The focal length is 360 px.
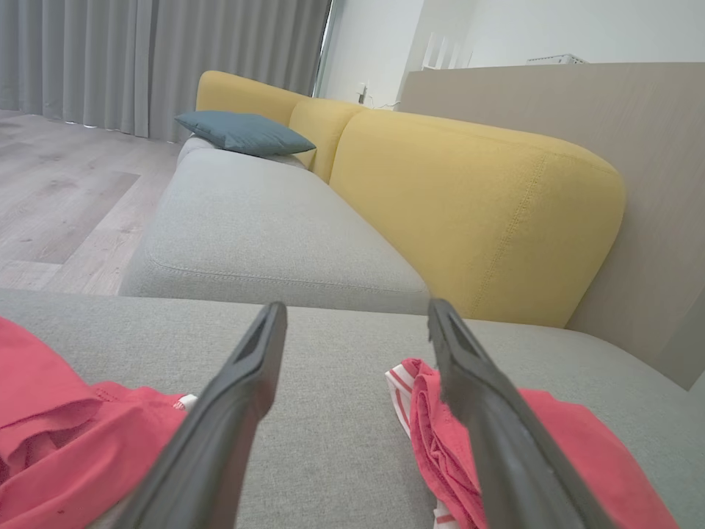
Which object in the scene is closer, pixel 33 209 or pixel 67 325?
pixel 67 325

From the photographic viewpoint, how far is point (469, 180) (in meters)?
0.754

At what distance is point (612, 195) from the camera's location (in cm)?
68.8

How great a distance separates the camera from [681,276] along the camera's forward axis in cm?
65.0

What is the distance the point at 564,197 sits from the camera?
0.645 meters

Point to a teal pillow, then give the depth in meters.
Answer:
(244, 132), 1.571 meters

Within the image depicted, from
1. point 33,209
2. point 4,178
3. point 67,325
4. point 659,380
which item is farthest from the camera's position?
point 4,178

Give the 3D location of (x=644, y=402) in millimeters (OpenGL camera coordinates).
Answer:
(381, -180, -445)

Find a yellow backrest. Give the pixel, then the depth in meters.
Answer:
[473, 206], 0.726 meters

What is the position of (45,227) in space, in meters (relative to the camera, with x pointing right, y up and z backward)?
(-1.068, 0.130, -1.232)

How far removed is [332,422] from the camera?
10.97 inches

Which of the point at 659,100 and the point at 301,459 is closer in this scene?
the point at 301,459

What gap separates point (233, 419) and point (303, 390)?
0.247 metres

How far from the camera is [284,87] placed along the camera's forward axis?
3.436 m

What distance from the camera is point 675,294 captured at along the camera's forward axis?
2.147ft

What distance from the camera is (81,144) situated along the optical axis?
241.9cm

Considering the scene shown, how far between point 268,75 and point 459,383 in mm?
3800

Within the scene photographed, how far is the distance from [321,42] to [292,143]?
224.2cm

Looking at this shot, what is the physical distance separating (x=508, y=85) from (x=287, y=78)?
2.789 metres
